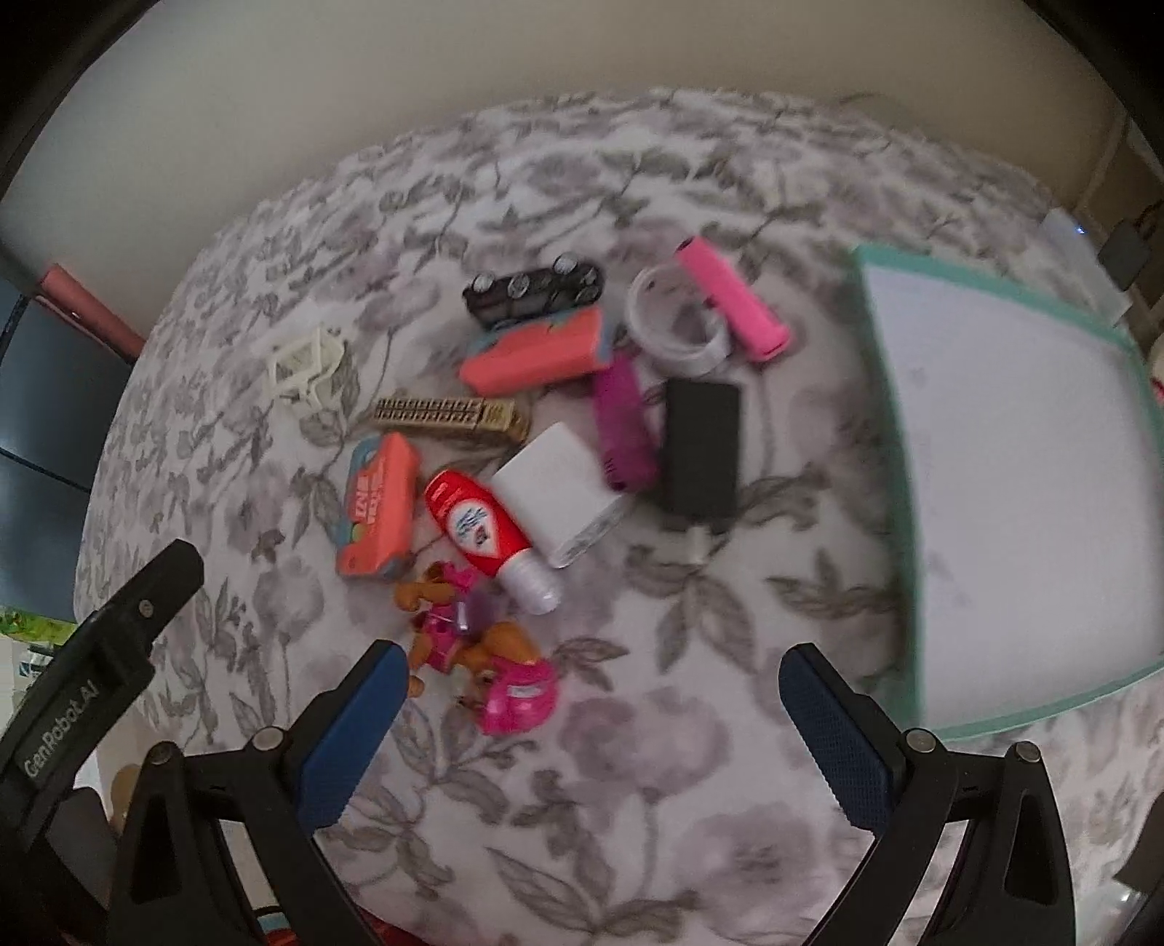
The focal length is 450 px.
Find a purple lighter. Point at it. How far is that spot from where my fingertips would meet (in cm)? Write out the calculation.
Where the fingertips would meet: at (593, 636), depth ≈ 12.9 cm
Purple lighter: at (628, 444), depth ≈ 16.8 cm
Forward = object depth - fingertip depth = 16.8 - 12.9 = 3.9 cm
Right of the fingertips ≈ 1.3 cm
Down from the fingertips ≈ -6.2 cm
Straight-line distance = sqrt(forward^2 + right^2 + down^2) = sqrt(3.9^2 + 1.3^2 + (-6.2)^2) = 7.4 cm
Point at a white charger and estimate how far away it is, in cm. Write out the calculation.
Location: (551, 487)
Edges: (521, 527), (598, 461)
Span in pixels = sqrt((598 - 521)^2 + (527 - 461)^2) = 101 px
Actual span ≈ 4.0 cm
Distance from the camera = focal length * actual span / span in pixels = 450 * 4.0 / 101 = 17.8 cm
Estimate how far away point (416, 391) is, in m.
0.233
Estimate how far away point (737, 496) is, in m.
0.149
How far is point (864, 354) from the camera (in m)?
0.188
